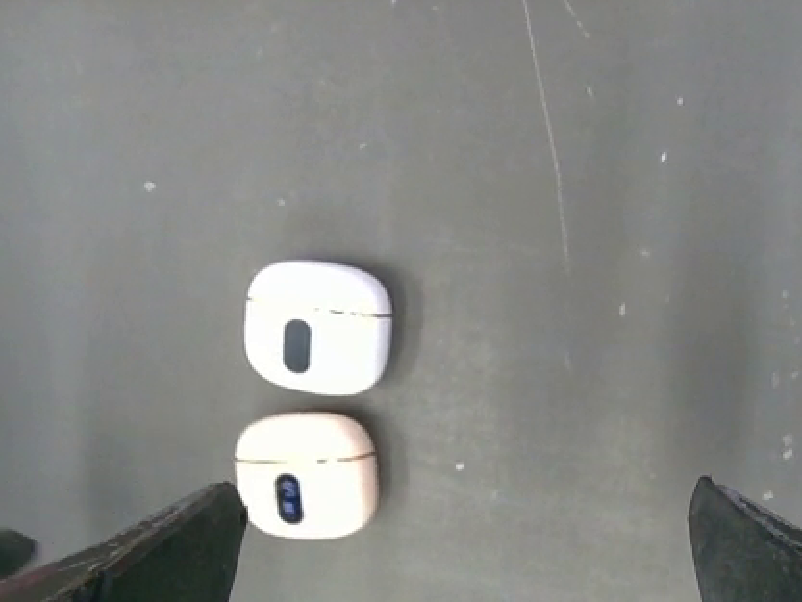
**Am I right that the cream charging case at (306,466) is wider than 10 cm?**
No

